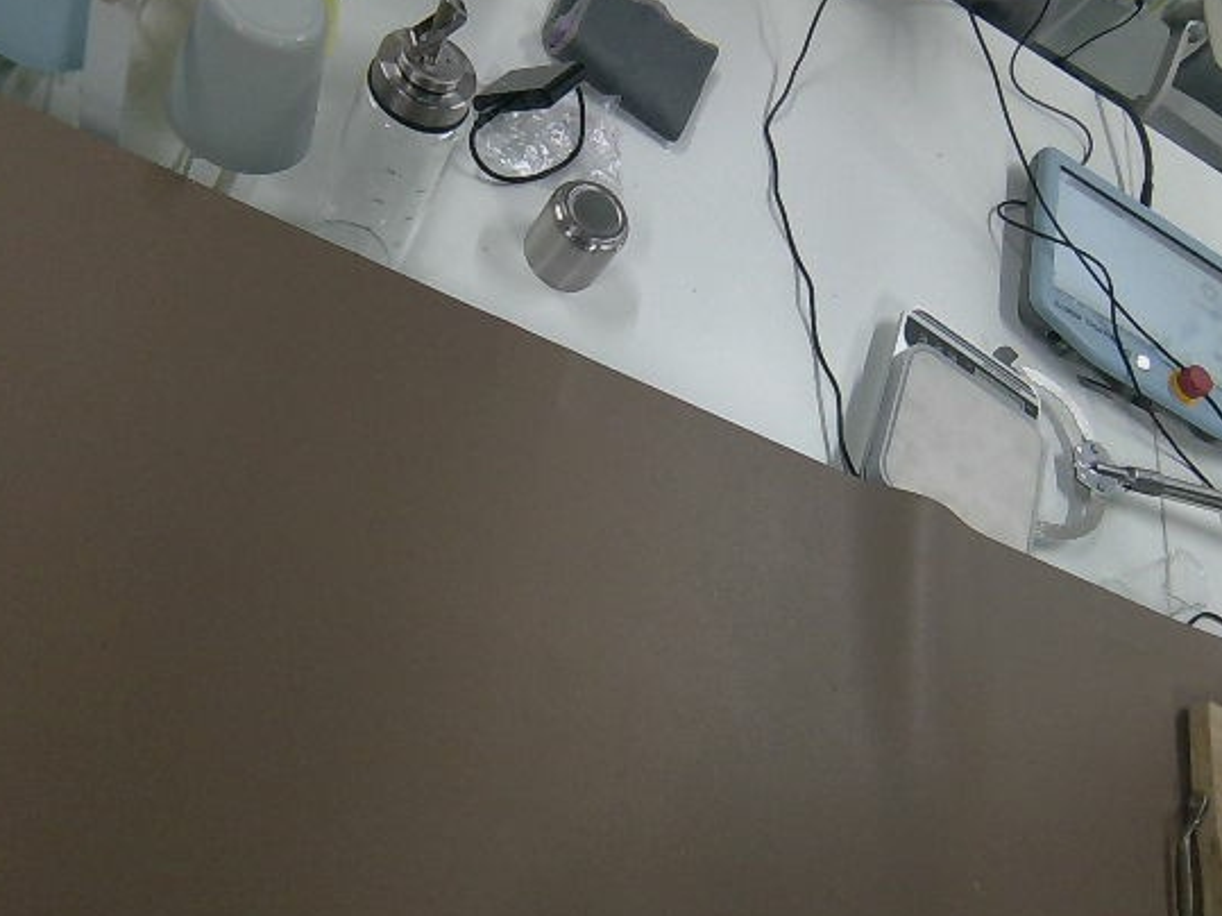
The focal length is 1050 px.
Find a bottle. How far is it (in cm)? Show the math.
Position in the image: (409, 119)
Edges: (357, 103), (456, 142)
Apparent size = sqrt((456 - 357)^2 + (142 - 103)^2) = 106 px
Physical size ≈ 5.1 cm
Distance = focal length * physical size / apparent size = 1050 * 5.1 / 106 = 50.5 cm
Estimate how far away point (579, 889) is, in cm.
45.8
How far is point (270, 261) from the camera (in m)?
0.50
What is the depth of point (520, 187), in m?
0.73
